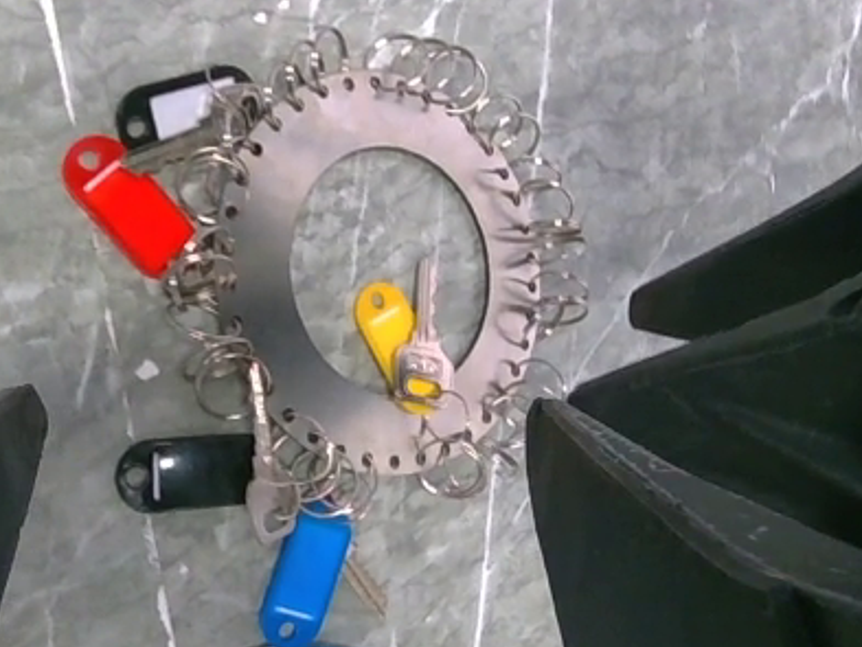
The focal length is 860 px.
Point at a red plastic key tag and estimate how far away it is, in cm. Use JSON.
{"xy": [148, 226], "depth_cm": 25.3}
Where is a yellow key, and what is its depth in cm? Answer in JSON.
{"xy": [387, 316], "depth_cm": 29.8}
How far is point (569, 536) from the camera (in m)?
0.13
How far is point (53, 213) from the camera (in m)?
0.25
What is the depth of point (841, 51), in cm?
45.7
